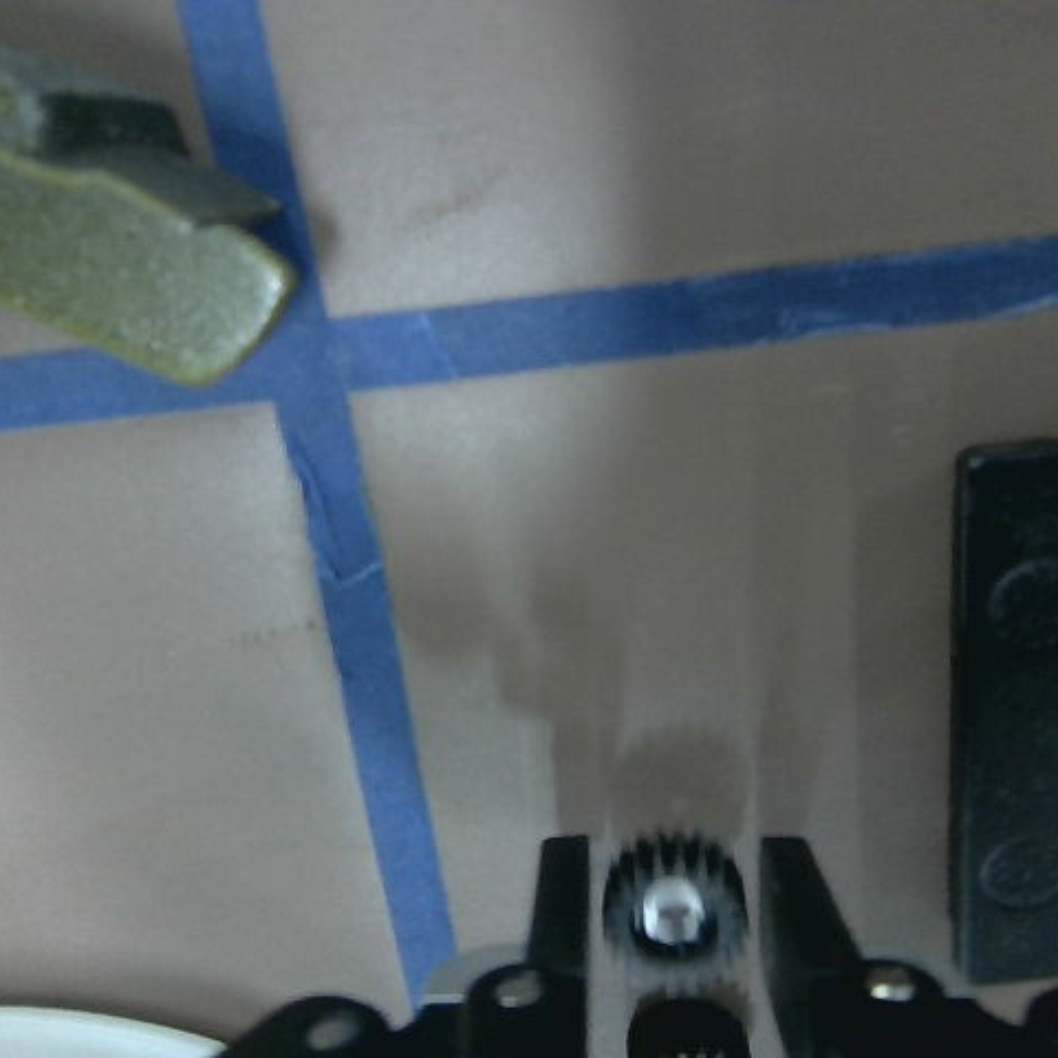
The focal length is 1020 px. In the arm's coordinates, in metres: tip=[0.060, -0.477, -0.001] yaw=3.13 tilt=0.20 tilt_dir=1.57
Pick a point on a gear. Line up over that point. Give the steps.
Gear: pixel (673, 893)
Spot straight below the gripper: (673, 899)
Error right in the picture ≈ -0.001 m
Error up in the picture ≈ 0.005 m
Picture right, in the arm's axes = (cos(yaw), sin(yaw)) = (cos(3.13), sin(3.13)) = (-1.000, 0.012)
Picture up, in the arm's axes = (-sin(yaw), cos(yaw)) = (-0.012, -1.000)
Move = error right × picture right + error up × picture up = -0.001 × (-1.000, 0.012) + 0.005 × (-0.012, -1.000) = (0.001, -0.005) m
Target = tip + move = (0.060, -0.477) + (0.001, -0.005) = (0.061, -0.482) m
Distance to move = √(0.001² + (-0.005)²) = 0.005 m
Already lined up (within 0.02 m)? 0.005 < 0.02, so yes
